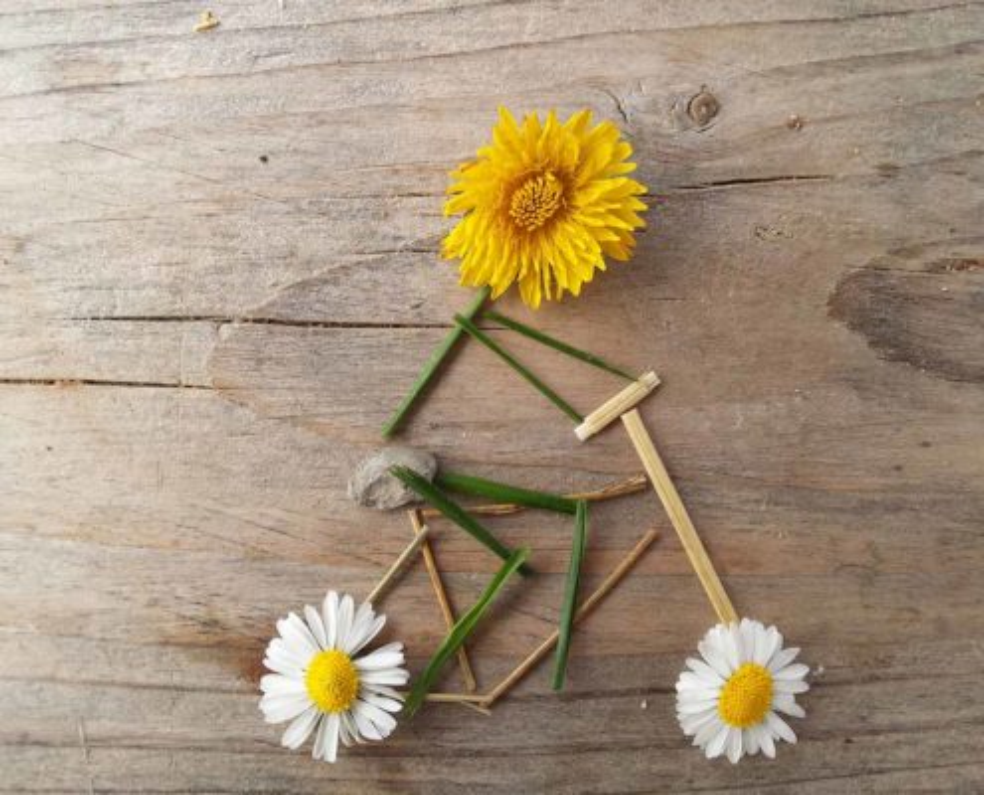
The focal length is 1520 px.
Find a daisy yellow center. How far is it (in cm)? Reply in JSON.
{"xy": [746, 696], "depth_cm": 21.5}
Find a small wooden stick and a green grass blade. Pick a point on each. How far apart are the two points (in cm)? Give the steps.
Small wooden stick: pixel (587, 495), depth ≈ 22.4 cm
Green grass blade: pixel (571, 593), depth ≈ 22.1 cm
Difference in the image plane ≈ 1.4 cm
Depth difference = 22.4 − 22.1 = 0.3 cm
Straight-line distance = √(difference in the image plane² + depth difference²) = √(1.4² + 0.3²) = 1.4 cm
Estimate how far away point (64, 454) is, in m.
0.229
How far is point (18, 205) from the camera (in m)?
0.228
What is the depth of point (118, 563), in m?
0.229
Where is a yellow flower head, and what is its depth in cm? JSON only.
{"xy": [543, 205], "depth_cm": 21.0}
